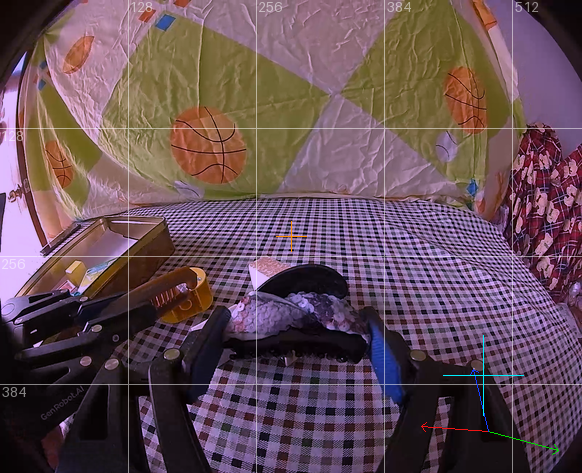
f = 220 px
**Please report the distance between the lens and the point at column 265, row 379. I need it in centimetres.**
around 14.5 cm

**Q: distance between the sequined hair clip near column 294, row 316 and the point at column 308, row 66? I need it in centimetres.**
around 39.5 cm

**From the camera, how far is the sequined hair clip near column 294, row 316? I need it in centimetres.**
around 9.7 cm

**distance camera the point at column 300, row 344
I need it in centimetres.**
around 9.3 cm

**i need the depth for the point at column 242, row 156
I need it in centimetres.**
around 37.6 cm

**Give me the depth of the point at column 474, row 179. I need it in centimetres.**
around 36.3 cm

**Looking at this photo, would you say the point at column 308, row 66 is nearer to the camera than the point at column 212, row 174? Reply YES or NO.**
YES

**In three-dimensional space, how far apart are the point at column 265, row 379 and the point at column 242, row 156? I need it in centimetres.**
around 35.9 cm

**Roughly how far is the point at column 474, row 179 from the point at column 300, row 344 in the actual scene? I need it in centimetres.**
around 52.9 cm

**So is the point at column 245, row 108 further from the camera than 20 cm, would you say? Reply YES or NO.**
YES

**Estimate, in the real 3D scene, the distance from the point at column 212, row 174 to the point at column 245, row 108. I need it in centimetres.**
around 14.2 cm

